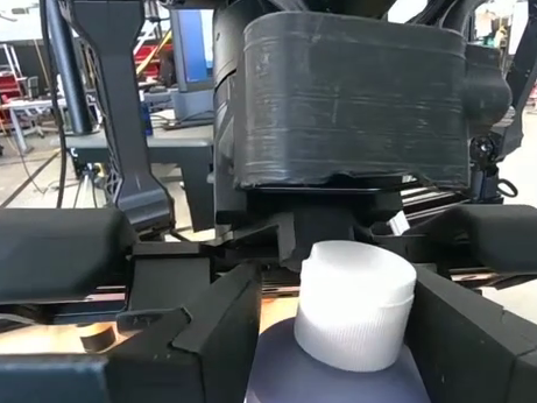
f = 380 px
How far away from the fingertips is the white cap at (x=358, y=278), in centimetres? -> roughly 2.9 centimetres
you're the gripper. is the large white bottle at (x=334, y=368) less than 1 centimetre from your fingertips? True or false? -> false
